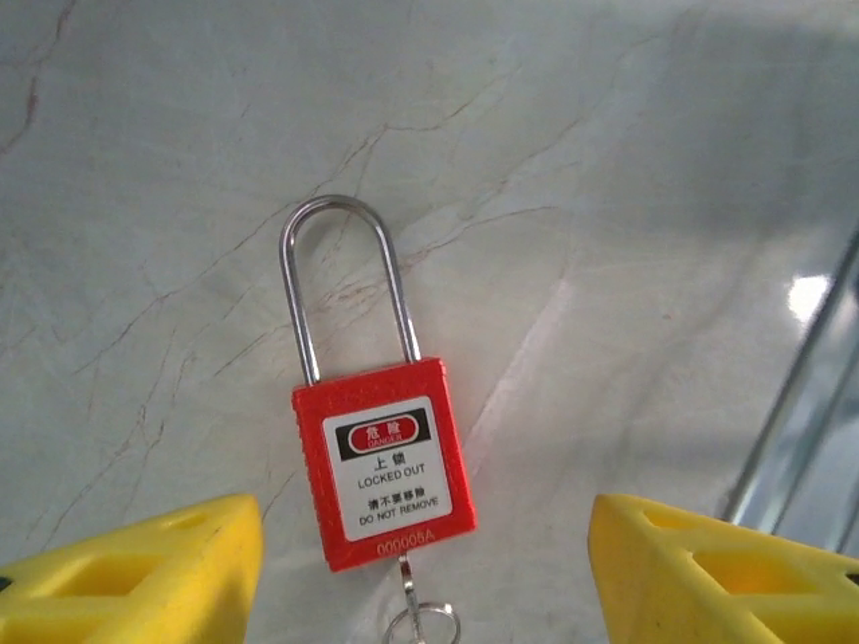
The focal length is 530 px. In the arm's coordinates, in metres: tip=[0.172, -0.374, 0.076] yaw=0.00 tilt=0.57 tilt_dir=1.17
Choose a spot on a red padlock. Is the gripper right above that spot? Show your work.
Red padlock: at (383, 463)
Where the gripper would land: (387, 477)
Gap right in the image ≈ -0.001 m
Gap up in the image ≈ 0.003 m
Image right, in the arm's axes = (cos(yaw), sin(yaw)) = (cos(0.00), sin(0.00)) = (1.000, 0.000)
Image up, in the arm's axes = (-sin(yaw), cos(yaw)) = (0.000, 1.000)
Move = gap right × image right + gap up × image up = -0.001 × (1.000, 0.000) + 0.003 × (0.000, 1.000) = (-0.001, 0.003) m
Goal = tip + move = (0.172, -0.374) + (-0.001, 0.003) = (0.171, -0.371) m
Distance to move = √((-0.001)² + 0.003²) = 0.003 m
Lined up (within 0.02 m)? 0.003 < 0.02, so yes
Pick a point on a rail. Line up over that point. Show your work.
Rail: at (807, 403)
Where the gripper would land: (387, 477)
Gap right in the image ≈ 0.154 m
Gap up in the image ≈ 0.012 m
Image right, in the arm's axes = (cos(yaw), sin(yaw)) = (cos(0.00), sin(0.00)) = (1.000, 0.000)
Image up, in the arm's axes = (-sin(yaw), cos(yaw)) = (0.000, 1.000)
Move = gap right × image right + gap up × image up = 0.154 × (1.000, 0.000) + 0.012 × (0.000, 1.000) = (0.154, 0.012) m
Goal = tip + move = (0.172, -0.374) + (0.154, 0.012) = (0.326, -0.362) m
Distance to move = √(0.154² + 0.012²) = 0.154 m
Already lined up (within 0.02 m)? 0.154 ≥ 0.02, so no
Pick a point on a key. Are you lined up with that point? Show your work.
Key: at (414, 607)
Where the gripper would land: (387, 477)
Gap right in the image ≈ 0.012 m
Gap up in the image ≈ -0.042 m
Image right, in the arm's axes = (cos(yaw), sin(yaw)) = (cos(0.00), sin(0.00)) = (1.000, 0.000)
Image up, in the arm's axes = (-sin(yaw), cos(yaw)) = (0.000, 1.000)
Move = gap right × image right + gap up × image up = 0.012 × (1.000, 0.000) + (-0.042) × (0.000, 1.000) = (0.012, -0.042) m
Goal = tip + move = (0.172, -0.374) + (0.012, -0.042) = (0.184, -0.416) m
Distance to move = √(0.012² + (-0.042)²) = 0.044 m
Lined up (within 0.02 m)? 0.044 ≥ 0.02, so no
